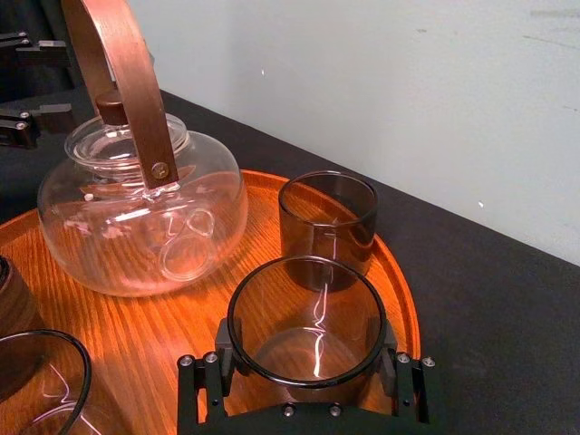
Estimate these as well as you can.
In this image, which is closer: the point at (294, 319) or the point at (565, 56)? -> The point at (294, 319)
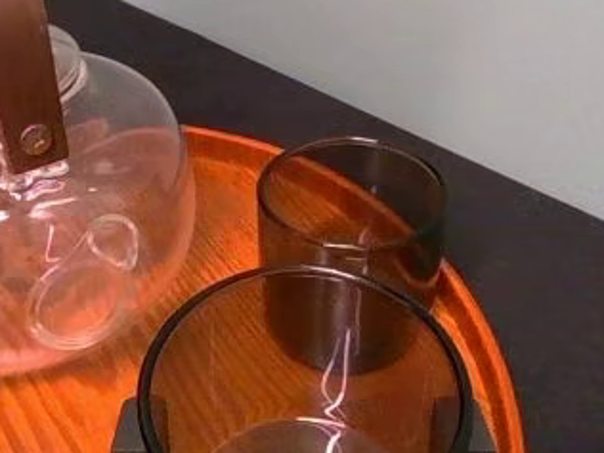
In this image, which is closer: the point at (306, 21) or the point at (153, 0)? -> The point at (306, 21)
